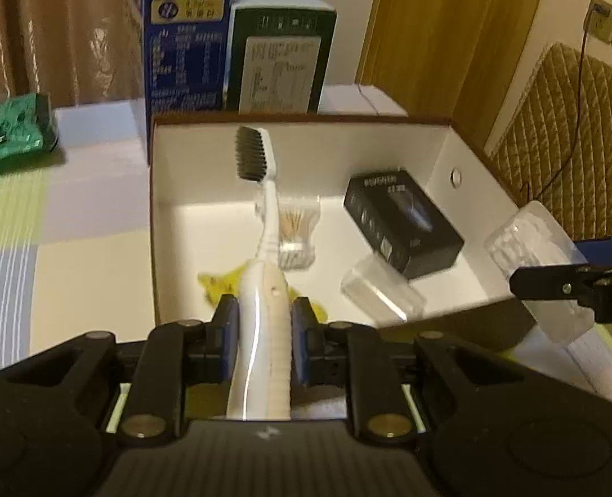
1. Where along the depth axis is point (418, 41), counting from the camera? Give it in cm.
Point (418, 41) sits about 74.1 cm away.
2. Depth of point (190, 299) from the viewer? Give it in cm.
It's 37.4 cm away.
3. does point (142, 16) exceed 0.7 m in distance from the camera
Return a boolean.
False
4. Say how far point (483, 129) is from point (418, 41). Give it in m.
approx 0.420 m
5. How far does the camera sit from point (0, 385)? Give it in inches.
It's roughly 2.4 in from the lens.
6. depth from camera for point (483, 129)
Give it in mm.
Its depth is about 1056 mm.
